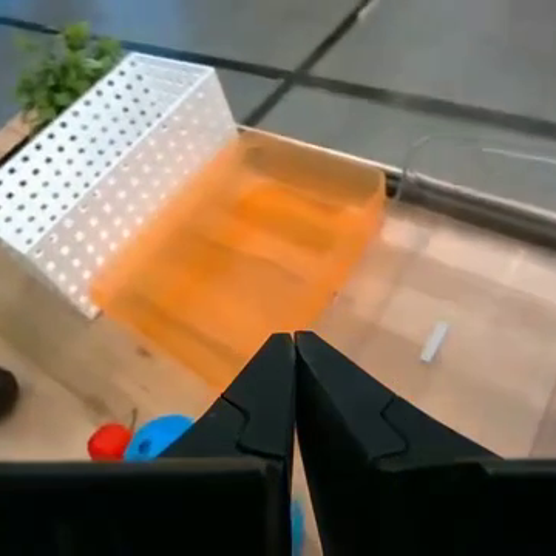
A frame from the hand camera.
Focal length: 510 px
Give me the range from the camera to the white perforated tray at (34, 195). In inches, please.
23.1 in

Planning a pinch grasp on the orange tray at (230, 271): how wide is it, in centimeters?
26.6 cm

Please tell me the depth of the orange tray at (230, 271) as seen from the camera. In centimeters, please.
53.4 cm

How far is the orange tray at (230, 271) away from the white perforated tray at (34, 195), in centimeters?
25.5 cm

